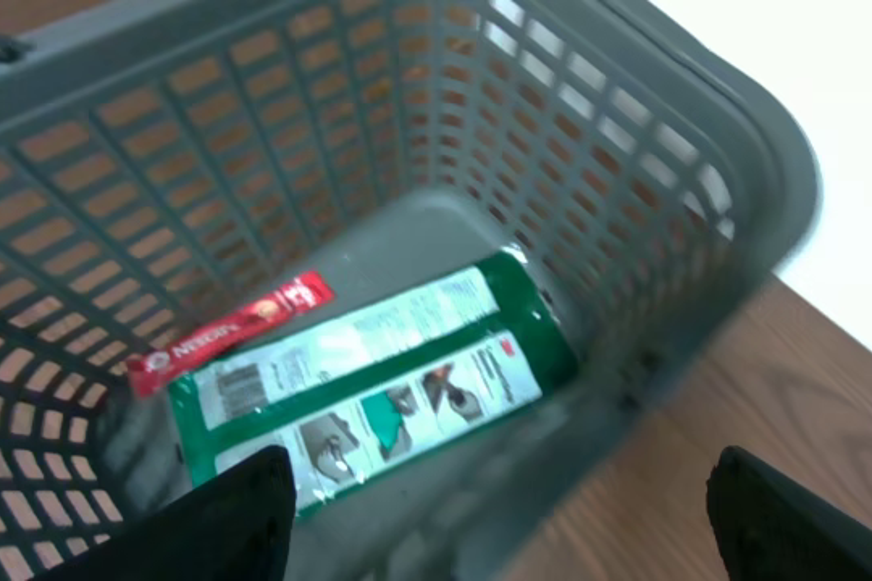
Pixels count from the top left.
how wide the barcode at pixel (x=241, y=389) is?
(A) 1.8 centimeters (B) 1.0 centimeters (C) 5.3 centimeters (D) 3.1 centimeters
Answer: D
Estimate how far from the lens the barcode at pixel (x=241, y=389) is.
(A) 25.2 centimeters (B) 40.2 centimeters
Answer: B
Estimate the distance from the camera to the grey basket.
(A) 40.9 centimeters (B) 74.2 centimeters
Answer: A
